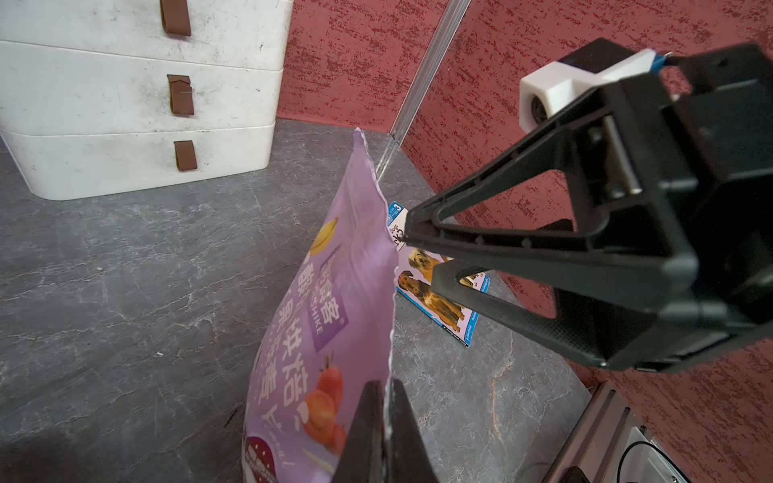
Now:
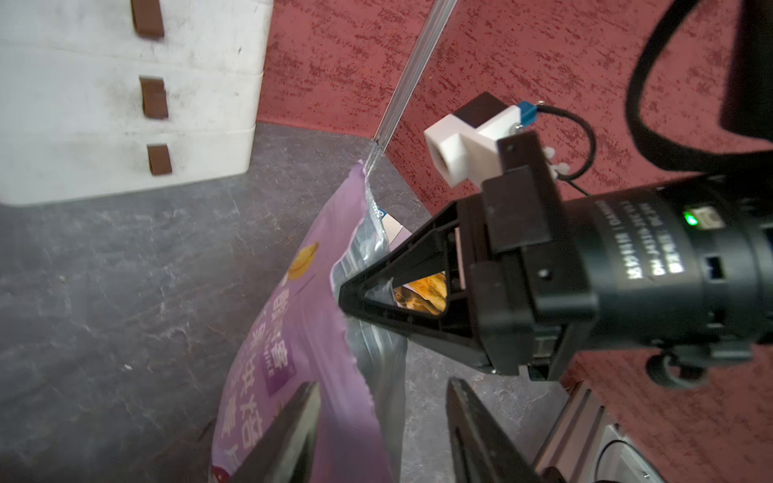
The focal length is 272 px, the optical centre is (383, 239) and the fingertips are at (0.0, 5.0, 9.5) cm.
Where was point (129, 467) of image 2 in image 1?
[163, 447]
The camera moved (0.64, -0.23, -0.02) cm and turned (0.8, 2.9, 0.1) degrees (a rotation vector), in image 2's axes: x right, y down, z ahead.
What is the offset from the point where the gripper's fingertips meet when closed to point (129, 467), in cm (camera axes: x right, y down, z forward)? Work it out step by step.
Match in image 1: (163, 447)
Lens distortion: small
Without the rotation = (163, 447) rotated by (-0.8, -2.9, -0.1) degrees = (137, 463)
Shift in x = 137 - 129 = 8 px, too small to triangulate
Depth by eye ≈ 20.5 cm
Right of the camera ≈ -19.2 cm
Down from the camera ≈ 16.1 cm
Offset = (right, down, depth) - fingertips = (-19.2, 16.1, 20.5) - (0.0, 5.0, 9.5) = (-19.2, 11.1, 11.0) cm
Is that point where the fingertips would close? no
